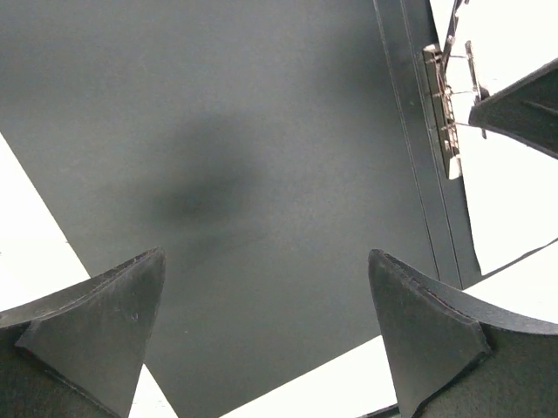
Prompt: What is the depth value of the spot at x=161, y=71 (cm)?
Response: about 19.5 cm

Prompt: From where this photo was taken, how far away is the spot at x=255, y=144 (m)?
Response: about 0.219 m

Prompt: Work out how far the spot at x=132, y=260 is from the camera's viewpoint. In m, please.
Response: about 0.126 m

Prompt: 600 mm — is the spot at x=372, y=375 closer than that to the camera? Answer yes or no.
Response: yes

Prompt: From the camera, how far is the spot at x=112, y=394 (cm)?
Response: about 10.2 cm

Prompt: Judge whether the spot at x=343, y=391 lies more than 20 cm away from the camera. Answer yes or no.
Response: yes

